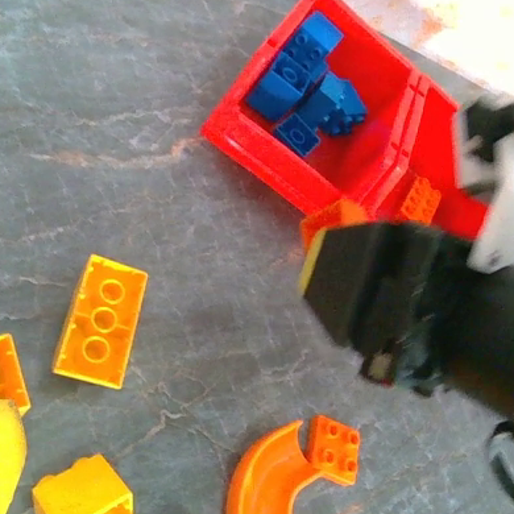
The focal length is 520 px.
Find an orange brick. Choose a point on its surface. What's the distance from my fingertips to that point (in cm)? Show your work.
Where the fingertips would meet: at (273, 423), depth: about 9.4 cm
Orange brick: at (98, 335), depth: about 25.6 cm
Forward = object depth - fingertip depth = 25.6 - 9.4 = 16.2 cm
Right of the fingertips: about -8.5 cm
Down from the fingertips: about 1.7 cm
Straight-line distance = sqrt(forward^2 + right^2 + down^2) = sqrt(16.2^2 + (-8.5)^2 + 1.7^2) = 18.4 cm
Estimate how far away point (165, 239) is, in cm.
32.6
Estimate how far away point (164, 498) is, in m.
0.255
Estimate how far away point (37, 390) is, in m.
0.247
